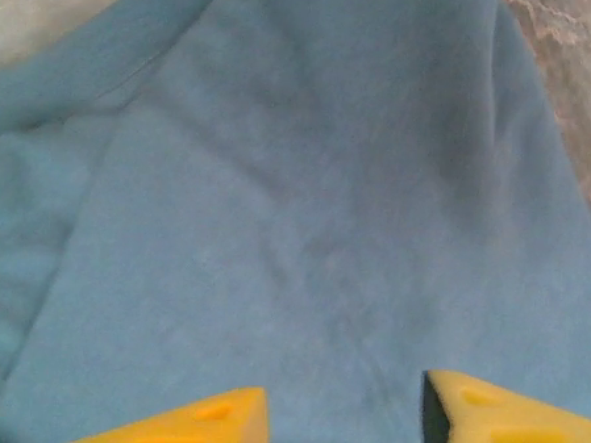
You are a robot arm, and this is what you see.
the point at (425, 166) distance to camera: 6.2 in
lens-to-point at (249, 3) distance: 5.6 in
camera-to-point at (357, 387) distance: 7.4 in
